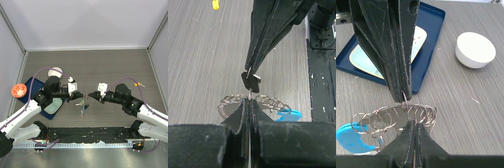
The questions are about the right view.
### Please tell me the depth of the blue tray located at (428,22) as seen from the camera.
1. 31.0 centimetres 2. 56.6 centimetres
2.

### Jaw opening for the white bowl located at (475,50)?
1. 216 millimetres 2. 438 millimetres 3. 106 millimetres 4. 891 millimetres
3.

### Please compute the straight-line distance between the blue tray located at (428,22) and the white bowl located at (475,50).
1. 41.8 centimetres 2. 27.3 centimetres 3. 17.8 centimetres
3.

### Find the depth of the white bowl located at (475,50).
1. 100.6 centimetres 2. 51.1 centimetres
2.

